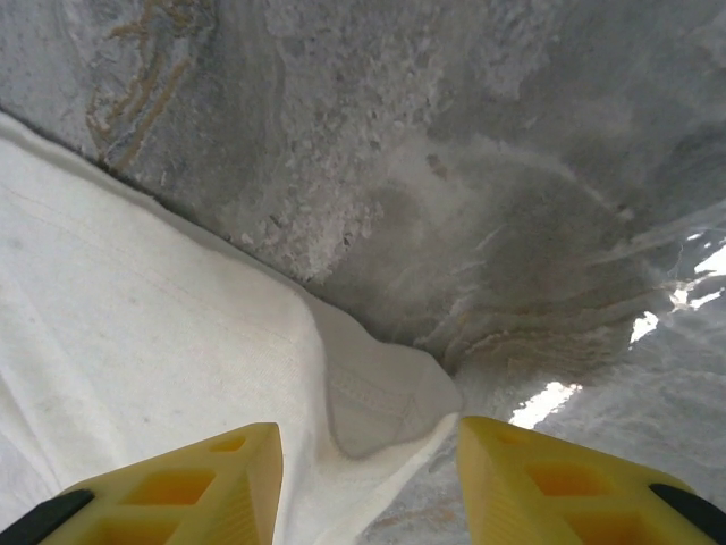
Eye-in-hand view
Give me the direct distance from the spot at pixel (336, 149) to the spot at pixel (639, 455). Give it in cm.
about 9.4 centimetres
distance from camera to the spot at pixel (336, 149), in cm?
about 9.0 centimetres
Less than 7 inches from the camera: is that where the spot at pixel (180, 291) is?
yes
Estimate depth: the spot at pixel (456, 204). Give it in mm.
about 86 millimetres
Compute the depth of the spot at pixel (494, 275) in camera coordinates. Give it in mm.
about 90 millimetres
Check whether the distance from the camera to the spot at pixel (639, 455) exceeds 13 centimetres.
no
